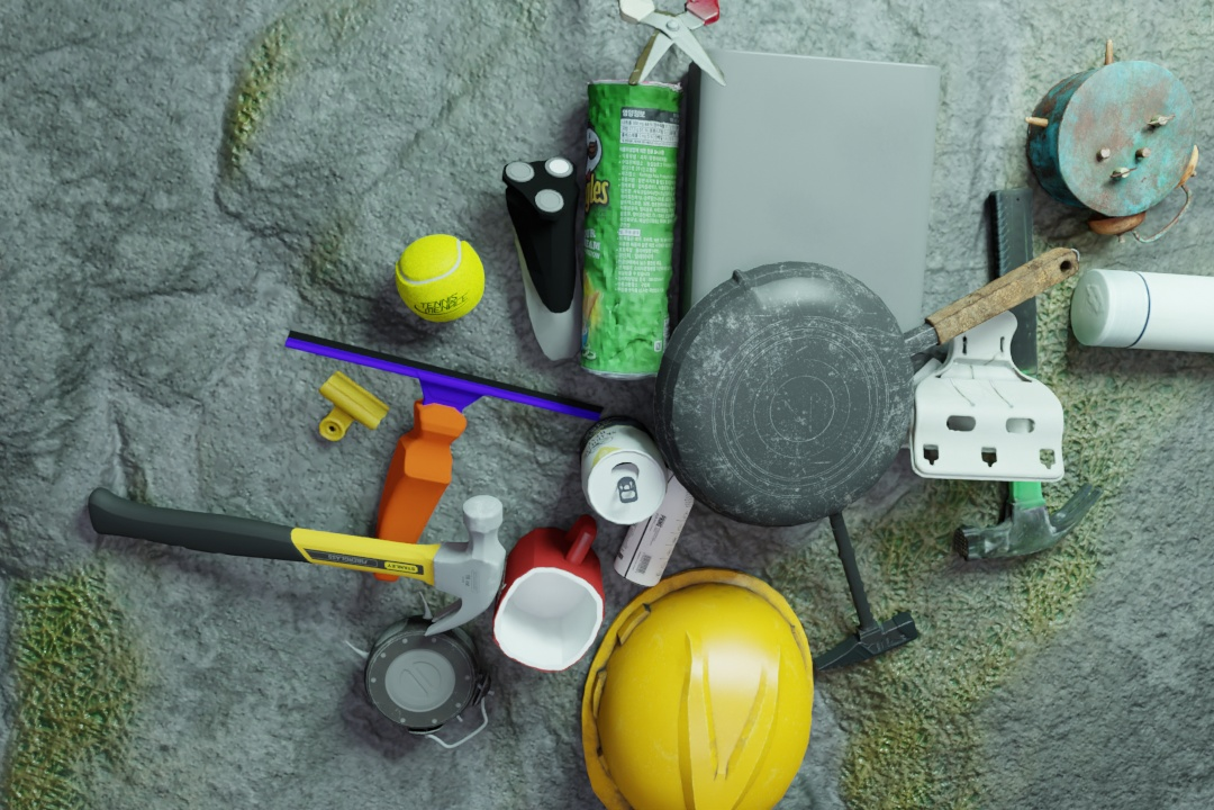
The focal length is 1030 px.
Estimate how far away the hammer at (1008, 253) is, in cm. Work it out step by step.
Edges: (1029, 188), (992, 558)
Physical size across the line of sight ≈ 32.2 cm
Apparent size = sqrt((1029 - 992)^2 + (558 - 188)^2) = 372 px
Distance from the camera = focal length * physical size / apparent size = 1030 * 32.2 / 372 = 89.2 cm
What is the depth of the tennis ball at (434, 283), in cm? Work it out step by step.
Edges: (394, 278), (484, 278)
Physical size across the line of sight ≈ 6.8 cm
Apparent size = 484 - 394 = 90 px
Distance from the camera = focal length * physical size / apparent size = 1030 * 6.8 / 90 = 77.8 cm
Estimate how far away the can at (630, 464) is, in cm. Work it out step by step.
Edges: (624, 417), (624, 525)
Physical size across the line of sight ≈ 8.5 cm
Apparent size = 525 - 417 = 108 px
Distance from the camera = focal length * physical size / apparent size = 1030 * 8.5 / 108 = 81.1 cm
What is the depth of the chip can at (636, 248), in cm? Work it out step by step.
Edges: (636, 84), (624, 379)
Physical size across the line of sight ≈ 22.9 cm
Apparent size = sqrt((636 - 624)^2 + (379 - 84)^2) = 295 px
Distance from the camera = focal length * physical size / apparent size = 1030 * 22.9 / 295 = 80.0 cm
